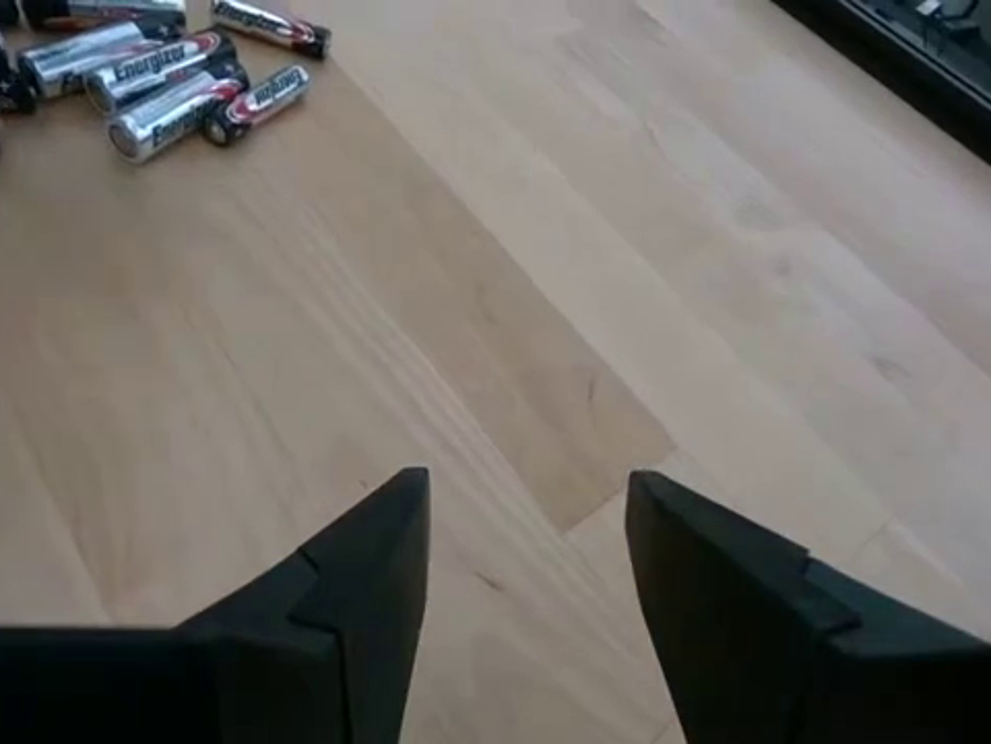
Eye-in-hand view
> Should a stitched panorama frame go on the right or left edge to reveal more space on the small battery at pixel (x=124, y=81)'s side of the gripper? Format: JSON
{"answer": "left"}
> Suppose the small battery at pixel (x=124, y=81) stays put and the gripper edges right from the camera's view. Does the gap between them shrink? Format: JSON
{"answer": "no"}
